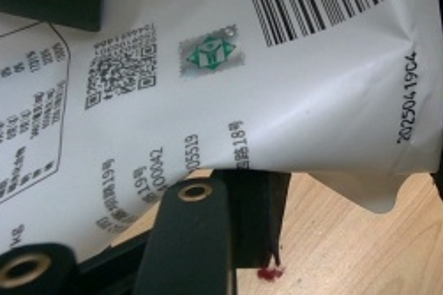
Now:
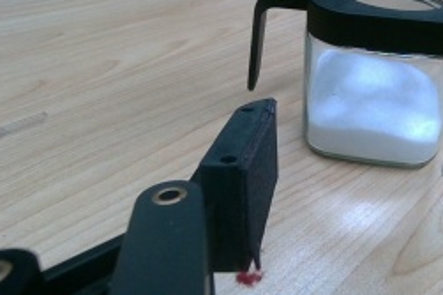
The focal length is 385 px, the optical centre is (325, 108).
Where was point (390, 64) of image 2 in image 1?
out of view
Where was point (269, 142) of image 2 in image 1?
on the gripper
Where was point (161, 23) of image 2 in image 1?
out of view
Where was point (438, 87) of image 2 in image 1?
out of view
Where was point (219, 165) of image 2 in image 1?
on the gripper
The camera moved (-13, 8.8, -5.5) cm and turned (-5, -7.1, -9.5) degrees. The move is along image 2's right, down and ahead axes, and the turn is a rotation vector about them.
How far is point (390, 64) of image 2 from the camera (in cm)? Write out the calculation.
Same point in image 1: out of view, so can't triangulate
Estimated depth ≈ 15.7 cm
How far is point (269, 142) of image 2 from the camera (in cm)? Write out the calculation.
Same point in image 1: it moves with the camera, so can't triangulate
Estimated depth ≈ 9.1 cm
